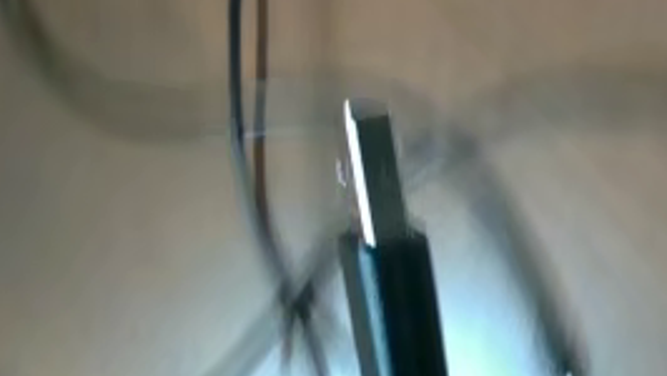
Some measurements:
Measured in 3D, the distance from the surface at (500,299) to the surface at (174,6) is 17.7 cm.
The surface at (174,6) is at a depth of 34.5 cm.
Between the surface at (427,151) and the surface at (166,191), the more distant from the lens is the surface at (166,191).
The surface at (204,46) is at a depth of 33.8 cm.
From the lens, the surface at (500,299) is about 27.8 cm away.
In the real scene, the surface at (166,191) and the surface at (582,302) are separated by 17.7 cm, point to point.
Depth-wise, of the surface at (582,302) and the surface at (211,354), the nearer is the surface at (582,302).
